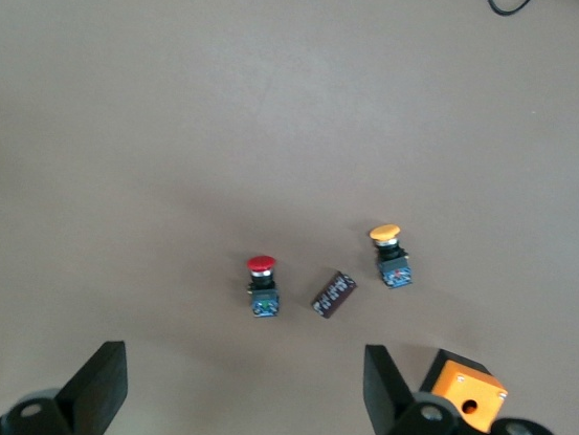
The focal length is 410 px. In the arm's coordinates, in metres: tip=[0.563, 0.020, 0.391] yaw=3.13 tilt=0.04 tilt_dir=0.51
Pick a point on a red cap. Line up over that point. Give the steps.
Red cap: at (260, 263)
Spot straight below the gripper: (274, 211)
Error right in the picture: about -0.019 m
Error up in the picture: about -0.065 m
Picture right, in the arm's axes = (cos(yaw), sin(yaw)) = (cos(3.13), sin(3.13)) = (-1.000, 0.012)
Picture up, in the arm's axes = (-sin(yaw), cos(yaw)) = (-0.012, -1.000)
Move = error right * picture right + error up * picture up = -0.019 * (-1.000, 0.012) + (-0.065) * (-0.012, -1.000) = (0.020, 0.065) m
Goal = tip + move = (0.563, 0.020) + (0.020, 0.065) = (0.583, 0.085) m
Distance to move = sqrt(0.020^2 + 0.065^2) = 0.068 m
Lined up already (within 0.02 m)? 0.068 >= 0.02, so no
